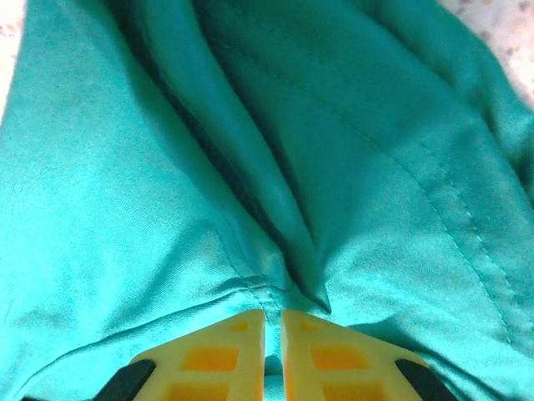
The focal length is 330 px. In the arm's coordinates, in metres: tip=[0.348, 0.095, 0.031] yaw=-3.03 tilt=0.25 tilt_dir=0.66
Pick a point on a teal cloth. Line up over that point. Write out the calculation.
Teal cloth: pixel (275, 284)
Going straight down, the gripper lands at: (283, 283)
Error right in the picture ≈ -0.003 m
Error up in the picture ≈ -0.002 m
Picture right, in the arm's axes = (cos(yaw), sin(yaw)) = (cos(-3.03), sin(-3.03)) = (-0.994, -0.111)
Picture up, in the arm's axes = (-sin(yaw), cos(yaw)) = (0.111, -0.994)
Move = error right · picture right + error up · picture up = -0.003 · (-0.994, -0.111) + (-0.002) · (0.111, -0.994) = (0.003, 0.002) m
New position = tip + move = (0.348, 0.095) + (0.003, 0.002) = (0.351, 0.097) m
Length of the move = √(0.003² + 0.002²) = 0.004 m
Lined up already (within 0.02 m)? 0.004 < 0.02, so yes
